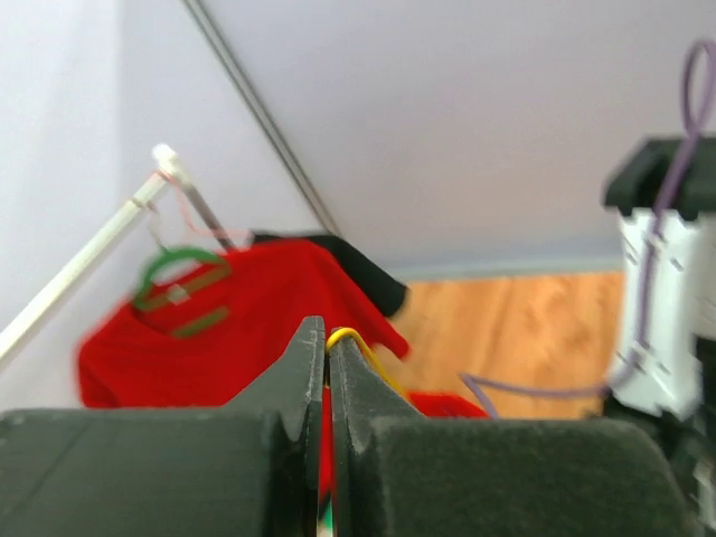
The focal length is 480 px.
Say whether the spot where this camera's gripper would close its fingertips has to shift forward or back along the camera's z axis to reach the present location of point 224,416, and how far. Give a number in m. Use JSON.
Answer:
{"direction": "back", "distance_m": 0.115}

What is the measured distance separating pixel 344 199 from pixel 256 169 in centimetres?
22.1

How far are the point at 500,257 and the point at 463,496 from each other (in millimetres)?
1117

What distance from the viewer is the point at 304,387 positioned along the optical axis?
91mm

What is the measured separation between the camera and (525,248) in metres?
1.06

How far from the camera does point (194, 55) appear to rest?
935 mm

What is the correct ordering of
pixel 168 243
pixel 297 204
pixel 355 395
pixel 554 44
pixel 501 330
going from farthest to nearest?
pixel 297 204 > pixel 501 330 > pixel 168 243 > pixel 554 44 > pixel 355 395

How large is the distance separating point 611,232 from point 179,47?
0.90 meters

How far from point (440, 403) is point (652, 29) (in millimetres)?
627

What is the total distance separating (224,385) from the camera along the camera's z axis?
0.76 meters

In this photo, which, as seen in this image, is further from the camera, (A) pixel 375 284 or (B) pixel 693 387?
(A) pixel 375 284

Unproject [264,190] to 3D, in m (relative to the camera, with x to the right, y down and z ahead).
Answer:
(-0.209, -0.173, 1.067)

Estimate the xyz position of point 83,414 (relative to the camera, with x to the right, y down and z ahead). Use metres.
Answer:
(-0.020, 0.011, 0.033)

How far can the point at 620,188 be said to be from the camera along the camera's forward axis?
0.43 metres

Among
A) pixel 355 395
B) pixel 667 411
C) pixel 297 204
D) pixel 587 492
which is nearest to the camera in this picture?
pixel 587 492

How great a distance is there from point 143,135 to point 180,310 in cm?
34.4

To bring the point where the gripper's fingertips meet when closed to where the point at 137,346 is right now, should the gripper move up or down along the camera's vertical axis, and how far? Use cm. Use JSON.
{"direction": "down", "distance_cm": 9.7}

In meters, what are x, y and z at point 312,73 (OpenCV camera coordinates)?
(-0.090, -0.384, 0.949)

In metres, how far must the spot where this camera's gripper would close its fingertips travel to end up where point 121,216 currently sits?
0.57

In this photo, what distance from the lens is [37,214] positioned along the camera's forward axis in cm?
69.2

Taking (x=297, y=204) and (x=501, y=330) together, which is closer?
(x=501, y=330)

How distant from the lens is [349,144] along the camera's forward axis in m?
1.04

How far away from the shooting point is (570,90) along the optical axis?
798mm

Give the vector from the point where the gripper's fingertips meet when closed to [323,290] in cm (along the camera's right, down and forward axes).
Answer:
(-4.6, 1.5, 61.6)

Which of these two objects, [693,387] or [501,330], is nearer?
[693,387]

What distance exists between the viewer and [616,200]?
0.43 meters

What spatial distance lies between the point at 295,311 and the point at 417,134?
0.44m
